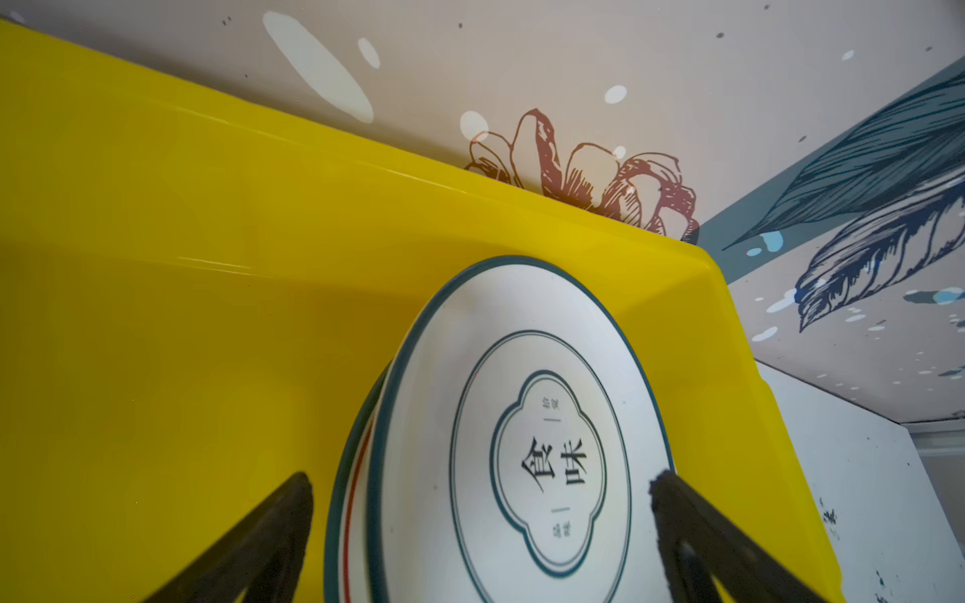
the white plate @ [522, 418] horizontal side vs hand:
Right
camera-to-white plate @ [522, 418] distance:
146 mm
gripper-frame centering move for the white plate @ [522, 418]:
19 mm to the right, 22 mm down
